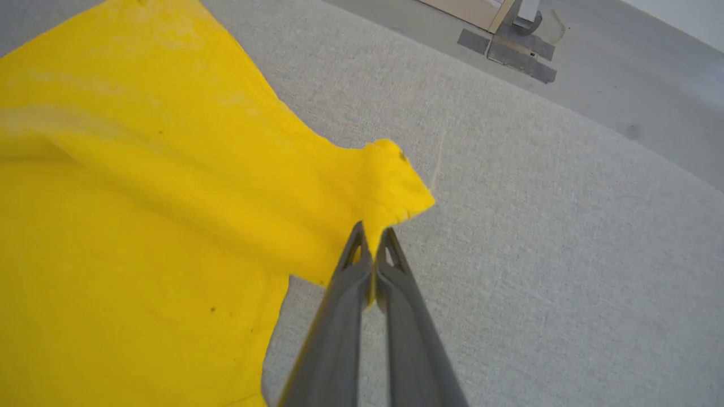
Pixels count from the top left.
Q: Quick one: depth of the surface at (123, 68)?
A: 209 millimetres
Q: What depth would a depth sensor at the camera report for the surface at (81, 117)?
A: 193 millimetres
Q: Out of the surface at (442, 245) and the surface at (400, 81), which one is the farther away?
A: The surface at (400, 81)
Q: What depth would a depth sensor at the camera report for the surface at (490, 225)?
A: 206 millimetres
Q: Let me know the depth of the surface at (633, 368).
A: 191 millimetres
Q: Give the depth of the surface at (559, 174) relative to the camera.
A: 224 millimetres
